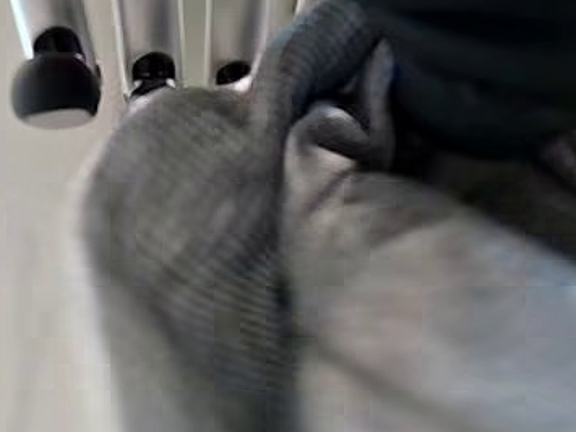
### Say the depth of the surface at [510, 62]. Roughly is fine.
3 in.

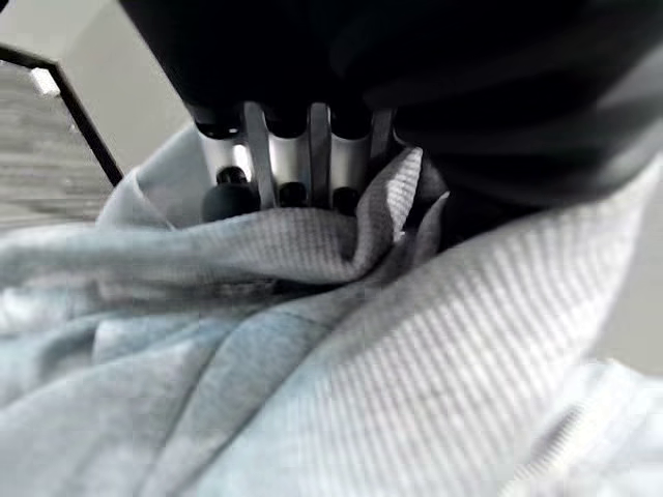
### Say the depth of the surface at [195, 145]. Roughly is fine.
4 in.

